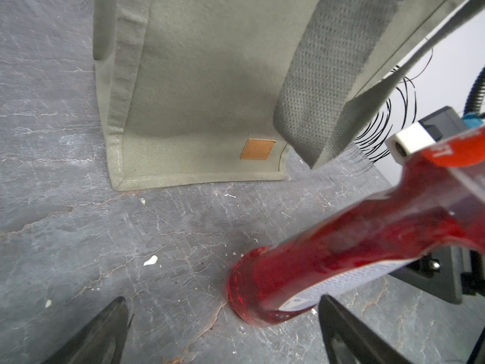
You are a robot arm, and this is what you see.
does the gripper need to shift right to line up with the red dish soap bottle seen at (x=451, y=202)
Yes
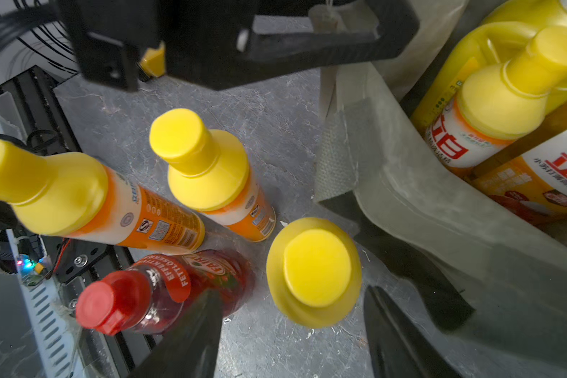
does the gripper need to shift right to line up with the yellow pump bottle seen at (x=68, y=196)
No
